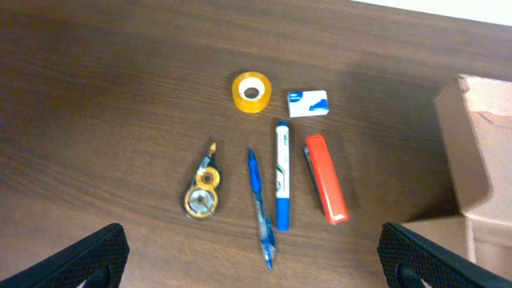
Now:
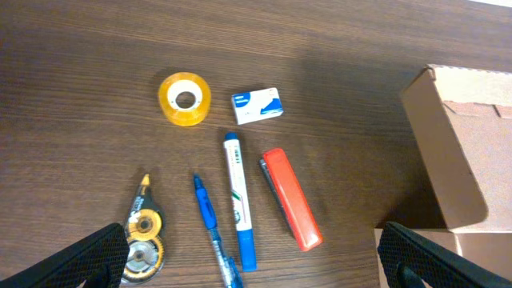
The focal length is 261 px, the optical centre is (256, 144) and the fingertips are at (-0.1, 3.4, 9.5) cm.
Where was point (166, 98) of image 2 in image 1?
[237, 90]
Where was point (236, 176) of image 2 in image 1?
[282, 155]
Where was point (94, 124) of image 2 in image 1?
[183, 103]
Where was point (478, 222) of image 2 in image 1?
[484, 200]
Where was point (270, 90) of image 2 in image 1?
[319, 92]
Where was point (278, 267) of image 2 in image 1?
[307, 236]
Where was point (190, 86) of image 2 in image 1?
[256, 83]
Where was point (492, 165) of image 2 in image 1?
out of view
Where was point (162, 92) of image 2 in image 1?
[235, 85]
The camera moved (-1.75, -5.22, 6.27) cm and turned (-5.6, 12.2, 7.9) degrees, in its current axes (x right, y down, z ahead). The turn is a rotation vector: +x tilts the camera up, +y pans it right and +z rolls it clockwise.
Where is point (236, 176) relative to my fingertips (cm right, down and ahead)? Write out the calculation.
In image 1: (282, 155)
Lens distortion: small
Without the rotation = (282, 155) rotated by (5.6, -12.2, -7.9) degrees = (226, 130)
Disparity in y = 130 − 176 = -46 px
Pixels from centre = 130 − 144 = -14 px
Depth = (focal length × move down − pixels from centre × move ahead) ÷ disparity = (261 × (-5.22) − (-14) × 6.27) ÷ (-46) = (-1362.42 − (-87.78)) ÷ (-46) = -1274.64 ÷ (-46) = 27.7 cm
Right of the camera = (x − centre x) × depth ÷ focal length = (236 − 256) × 27.7 ÷ 261 = -2.1 cm
Down from the camera = (y − centre y) × depth ÷ focal length = (176 − 144) × 27.7 ÷ 261 = 3.4 cm
Offset = (right, down, depth) − fingertips = (-2.1, 3.4, 27.7) − (-0.1, 3.4, 9.5) = (-2.0, 0.0, 18.2) cm
Is that point where the fingertips would close? no
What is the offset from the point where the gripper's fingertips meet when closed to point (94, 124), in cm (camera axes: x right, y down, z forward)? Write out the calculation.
In image 1: (183, 103)
Lens distortion: small
Without the rotation = (183, 103) rotated by (5.6, -12.2, -7.9) degrees = (109, 87)
Disparity in y = 87 − 124 = -37 px
Pixels from centre = 87 − 144 = -57 px
Depth = (focal length × move down − pixels from centre × move ahead) ÷ disparity = (261 × (-5.22) − (-57) × 6.27) ÷ (-37) = (-1362.42 − (-357.39)) ÷ (-37) = -1005.03 ÷ (-37) = 27.2 cm
Right of the camera ≈ -17.0 cm
Down from the camera ≈ -2.2 cm
Offset = (right, down, depth) − fingertips = (-17.0, -2.2, 27.2) − (-0.1, 3.4, 9.5) = (-16.9, -5.6, 17.7) cm
Is that point where the fingertips would close? no
